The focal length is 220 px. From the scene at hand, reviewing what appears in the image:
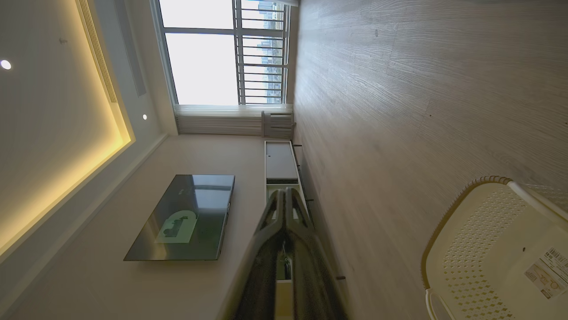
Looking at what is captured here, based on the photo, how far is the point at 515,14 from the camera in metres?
0.401

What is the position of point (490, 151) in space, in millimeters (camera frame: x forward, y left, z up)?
(470, -457, 16)

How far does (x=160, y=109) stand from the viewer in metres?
3.638

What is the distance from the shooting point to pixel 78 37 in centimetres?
248.6

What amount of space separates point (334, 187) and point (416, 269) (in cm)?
90.5

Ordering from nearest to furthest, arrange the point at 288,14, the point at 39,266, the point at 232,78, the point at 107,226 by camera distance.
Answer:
the point at 39,266, the point at 107,226, the point at 288,14, the point at 232,78

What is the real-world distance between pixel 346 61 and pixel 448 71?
843 mm

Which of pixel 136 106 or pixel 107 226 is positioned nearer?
pixel 107 226

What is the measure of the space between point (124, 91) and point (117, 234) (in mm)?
2004

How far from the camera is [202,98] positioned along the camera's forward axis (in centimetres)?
385.1

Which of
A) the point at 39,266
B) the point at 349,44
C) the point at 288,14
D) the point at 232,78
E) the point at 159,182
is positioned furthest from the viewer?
the point at 232,78

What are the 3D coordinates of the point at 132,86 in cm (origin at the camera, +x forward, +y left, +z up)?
(313.3, 219.5, 105.9)

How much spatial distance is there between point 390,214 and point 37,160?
2.931 metres

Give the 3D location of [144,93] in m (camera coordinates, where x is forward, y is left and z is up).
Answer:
(3.396, 2.168, 1.032)

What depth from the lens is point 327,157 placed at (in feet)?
5.862

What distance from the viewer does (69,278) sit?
5.460 ft

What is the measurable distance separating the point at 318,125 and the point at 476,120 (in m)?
1.553

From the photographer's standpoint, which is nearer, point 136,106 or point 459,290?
point 459,290

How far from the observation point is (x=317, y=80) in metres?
2.087

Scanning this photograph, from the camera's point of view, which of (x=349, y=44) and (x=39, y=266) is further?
(x=39, y=266)

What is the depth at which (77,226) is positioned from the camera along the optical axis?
2.095m

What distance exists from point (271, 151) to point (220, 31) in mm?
2206

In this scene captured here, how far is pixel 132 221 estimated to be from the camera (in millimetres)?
2182
